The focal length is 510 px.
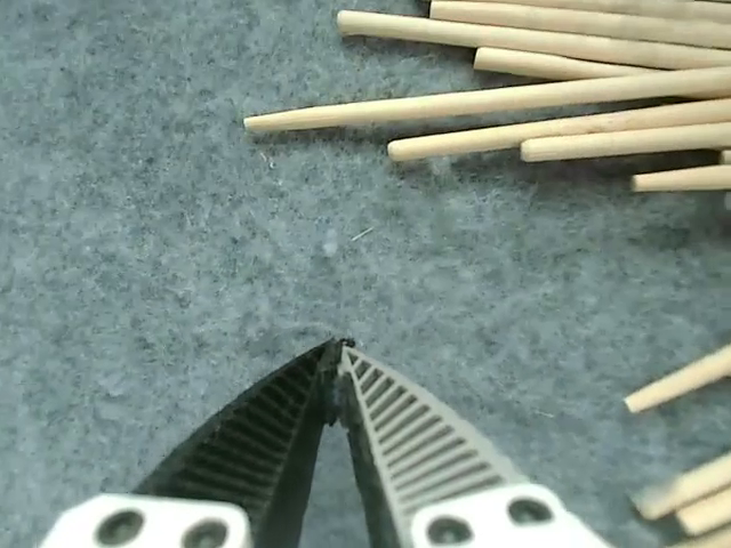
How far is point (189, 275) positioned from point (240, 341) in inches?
0.96

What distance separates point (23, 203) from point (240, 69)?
7.8cm

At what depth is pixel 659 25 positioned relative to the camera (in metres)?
0.128

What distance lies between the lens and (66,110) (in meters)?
0.159

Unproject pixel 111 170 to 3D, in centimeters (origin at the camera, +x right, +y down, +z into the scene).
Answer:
(-7.6, -3.0, 15.5)

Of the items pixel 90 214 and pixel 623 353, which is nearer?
pixel 623 353

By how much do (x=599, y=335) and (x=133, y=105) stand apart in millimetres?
146

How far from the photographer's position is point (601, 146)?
12.3 cm

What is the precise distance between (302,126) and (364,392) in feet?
0.244

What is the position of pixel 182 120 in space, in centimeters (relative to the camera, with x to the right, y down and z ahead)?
(-5.4, -4.5, 15.3)

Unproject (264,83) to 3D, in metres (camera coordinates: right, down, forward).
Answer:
(-0.029, -0.054, 0.149)

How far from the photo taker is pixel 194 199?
0.490 ft

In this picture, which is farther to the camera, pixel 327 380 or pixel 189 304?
pixel 189 304

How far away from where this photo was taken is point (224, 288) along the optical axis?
0.476 ft

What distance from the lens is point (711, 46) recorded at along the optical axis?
126mm

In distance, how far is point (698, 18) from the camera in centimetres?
12.6

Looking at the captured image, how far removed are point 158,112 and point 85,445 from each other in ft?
0.324

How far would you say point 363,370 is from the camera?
0.122m

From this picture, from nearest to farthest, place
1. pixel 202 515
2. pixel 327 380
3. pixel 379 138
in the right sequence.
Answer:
1. pixel 202 515
2. pixel 327 380
3. pixel 379 138

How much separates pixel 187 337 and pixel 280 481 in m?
0.070

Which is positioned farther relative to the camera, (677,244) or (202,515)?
(677,244)

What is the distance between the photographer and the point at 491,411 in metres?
0.130

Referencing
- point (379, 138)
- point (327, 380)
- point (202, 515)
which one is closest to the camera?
point (202, 515)
